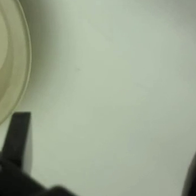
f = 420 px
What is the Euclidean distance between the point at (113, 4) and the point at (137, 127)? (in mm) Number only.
96
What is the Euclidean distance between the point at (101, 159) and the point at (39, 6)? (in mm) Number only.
133
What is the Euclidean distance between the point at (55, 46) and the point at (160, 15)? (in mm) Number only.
84
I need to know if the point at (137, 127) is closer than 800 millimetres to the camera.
yes
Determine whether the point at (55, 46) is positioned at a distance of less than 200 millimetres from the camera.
no
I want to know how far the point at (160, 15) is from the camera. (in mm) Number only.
296
